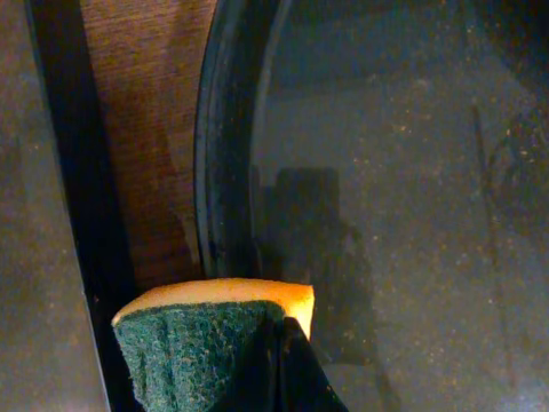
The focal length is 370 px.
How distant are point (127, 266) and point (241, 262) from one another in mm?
42

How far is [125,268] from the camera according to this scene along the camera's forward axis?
0.434 feet

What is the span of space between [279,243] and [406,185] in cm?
4.9

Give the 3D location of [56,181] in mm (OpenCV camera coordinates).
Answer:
(-80, -9, 137)

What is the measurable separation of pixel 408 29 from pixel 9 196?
0.16m

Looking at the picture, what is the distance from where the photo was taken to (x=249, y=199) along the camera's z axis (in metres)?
0.13

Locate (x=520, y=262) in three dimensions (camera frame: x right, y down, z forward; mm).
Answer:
(86, 20, 127)

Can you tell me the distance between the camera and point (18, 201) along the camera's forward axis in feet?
0.45

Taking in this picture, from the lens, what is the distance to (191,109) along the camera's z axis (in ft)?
0.44

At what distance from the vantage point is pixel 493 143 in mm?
127

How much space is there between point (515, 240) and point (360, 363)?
6.9cm

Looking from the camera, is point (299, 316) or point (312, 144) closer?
point (299, 316)

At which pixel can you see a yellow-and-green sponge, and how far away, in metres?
[201,337], 0.101 metres

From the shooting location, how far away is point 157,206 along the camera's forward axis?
136 mm

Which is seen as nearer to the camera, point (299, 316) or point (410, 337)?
point (299, 316)

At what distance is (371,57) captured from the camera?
0.423 feet

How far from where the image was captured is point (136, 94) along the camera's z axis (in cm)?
13.6
